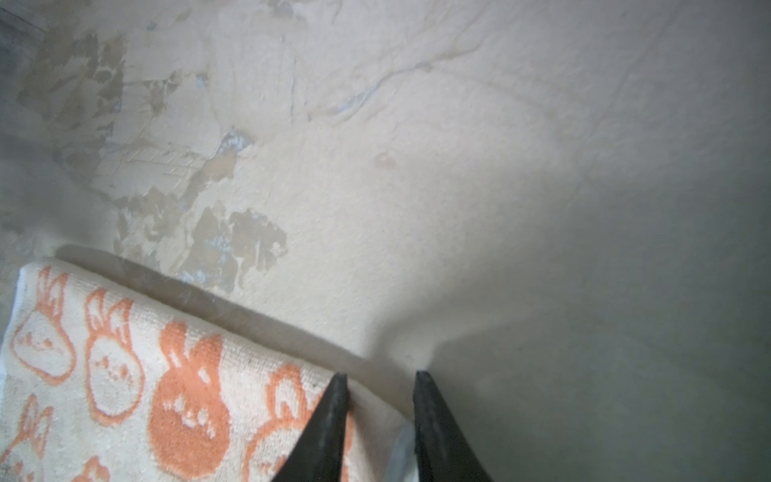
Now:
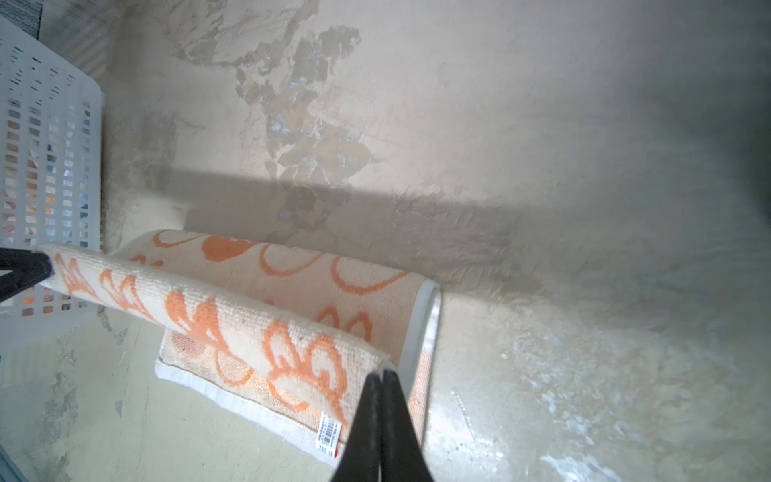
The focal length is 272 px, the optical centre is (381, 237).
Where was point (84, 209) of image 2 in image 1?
out of view
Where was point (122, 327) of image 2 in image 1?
out of view
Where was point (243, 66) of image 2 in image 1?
[127, 213]
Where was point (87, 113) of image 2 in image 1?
out of view
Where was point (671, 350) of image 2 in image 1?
out of view
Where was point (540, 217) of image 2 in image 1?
out of view
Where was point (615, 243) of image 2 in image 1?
out of view
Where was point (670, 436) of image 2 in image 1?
out of view
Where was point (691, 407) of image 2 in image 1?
out of view
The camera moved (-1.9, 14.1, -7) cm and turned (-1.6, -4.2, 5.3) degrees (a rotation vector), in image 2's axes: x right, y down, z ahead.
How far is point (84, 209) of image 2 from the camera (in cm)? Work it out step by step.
Match in image 1: out of view, so can't triangulate
Depth ≈ 31.4 cm
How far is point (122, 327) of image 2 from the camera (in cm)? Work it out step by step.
Match in image 1: out of view, so can't triangulate
Depth ≈ 30.8 cm
